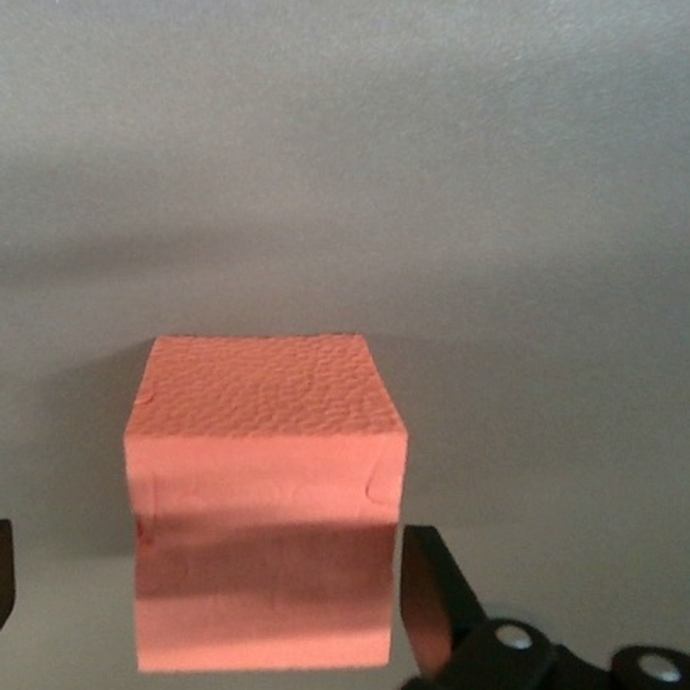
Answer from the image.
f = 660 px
the orange block @ column 265, row 483 aperture needed = 5.6 centimetres
the orange block @ column 265, row 483 real-world length = 8.1 centimetres
measured depth of the orange block @ column 265, row 483 = 13.4 centimetres
